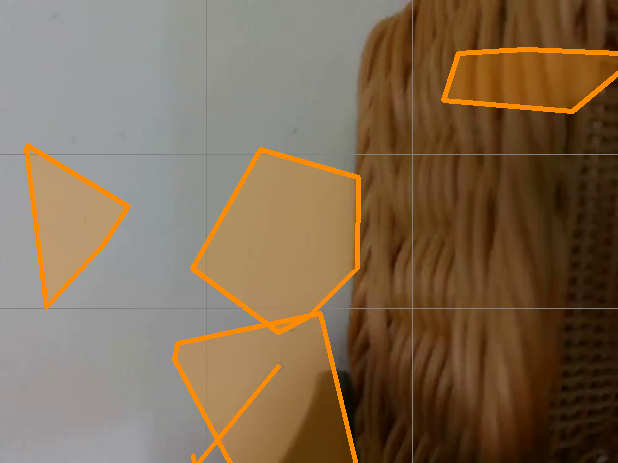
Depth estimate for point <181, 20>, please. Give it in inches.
Seen from the camera, point <181, 20> lies at a depth of 4.7 in.

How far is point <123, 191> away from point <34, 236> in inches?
The real-world distance between point <123, 191> and point <34, 236> is approximately 0.7 in.

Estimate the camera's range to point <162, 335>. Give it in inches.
The image puts point <162, 335> at a depth of 4.9 in.

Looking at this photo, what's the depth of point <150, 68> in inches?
The estimated depth of point <150, 68> from the camera is 4.6 in.

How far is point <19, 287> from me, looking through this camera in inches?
Judging by eye, point <19, 287> is 4.4 in from the camera.

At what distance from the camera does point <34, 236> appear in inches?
Seen from the camera, point <34, 236> lies at a depth of 4.4 in.

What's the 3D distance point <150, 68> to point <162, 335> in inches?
The distance separating point <150, 68> and point <162, 335> is roughly 2.1 in.

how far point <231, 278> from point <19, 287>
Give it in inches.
The actual distance between point <231, 278> and point <19, 287> is close to 1.6 in.

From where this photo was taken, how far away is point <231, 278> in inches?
Seen from the camera, point <231, 278> lies at a depth of 5.1 in.

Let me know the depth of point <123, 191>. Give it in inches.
The camera sees point <123, 191> at a depth of 4.7 in.

